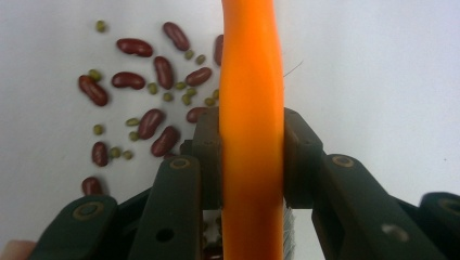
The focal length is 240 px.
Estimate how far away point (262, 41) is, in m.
0.065
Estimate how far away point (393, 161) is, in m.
0.184
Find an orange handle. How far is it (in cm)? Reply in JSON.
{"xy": [251, 111], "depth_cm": 6.8}
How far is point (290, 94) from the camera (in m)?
0.147
